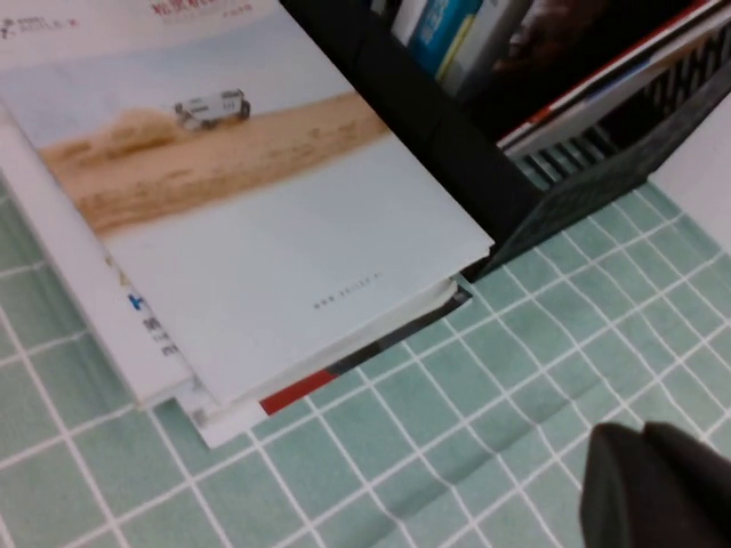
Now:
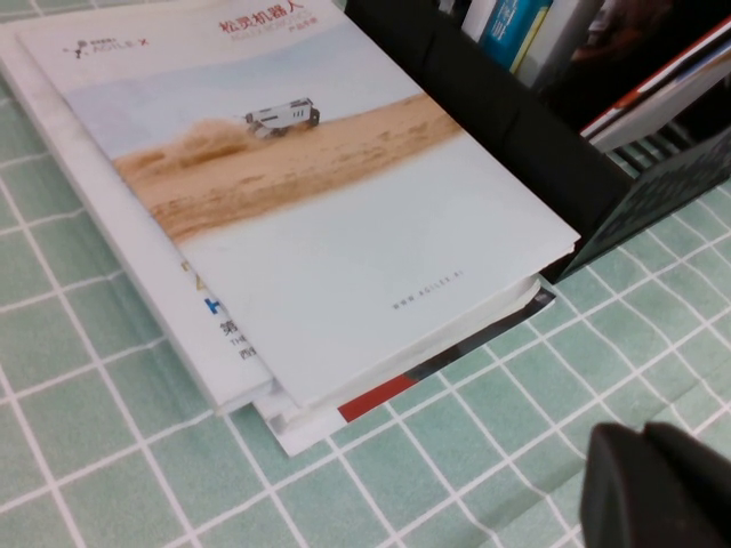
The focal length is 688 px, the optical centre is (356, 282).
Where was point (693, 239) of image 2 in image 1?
[606, 241]
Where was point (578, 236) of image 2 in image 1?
[492, 242]
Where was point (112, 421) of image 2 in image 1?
[32, 414]
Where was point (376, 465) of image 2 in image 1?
[294, 457]
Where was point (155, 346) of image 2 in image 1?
[79, 338]
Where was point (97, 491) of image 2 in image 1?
[16, 483]
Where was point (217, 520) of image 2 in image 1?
[136, 511]
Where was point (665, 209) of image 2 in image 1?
[581, 212]
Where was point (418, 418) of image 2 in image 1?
[336, 412]
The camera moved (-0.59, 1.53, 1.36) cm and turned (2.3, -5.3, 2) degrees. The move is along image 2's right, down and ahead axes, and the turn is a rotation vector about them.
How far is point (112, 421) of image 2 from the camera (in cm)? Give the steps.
In image 1: (32, 414)
Lens distortion: small
Without the rotation = (32, 414) rotated by (-2.3, 5.3, -2) degrees = (109, 447)
Shift in y = 447 - 421 = 26 px
Pixels from centre = 447 - 282 = 165 px
Depth = (focal length * move down - pixels from centre * move ahead) / shift = (688 * 1.53 - 165 * 1.36) / 26 = (1052.64 - 224.4) / 26 = 828.24 / 26 = 31.9 cm
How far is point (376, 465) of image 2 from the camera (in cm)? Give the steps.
In image 1: (294, 457)
Lens distortion: small
Without the rotation = (294, 457) rotated by (-2.3, 5.3, -2) degrees = (364, 487)
Shift in y = 487 - 465 = 22 px
Pixels from centre = 487 - 282 = 205 px
Depth = (focal length * move down - pixels from centre * move ahead) / shift = (688 * 1.53 - 205 * 1.36) / 22 = (1052.64 - 278.8) / 22 = 773.84 / 22 = 35.2 cm
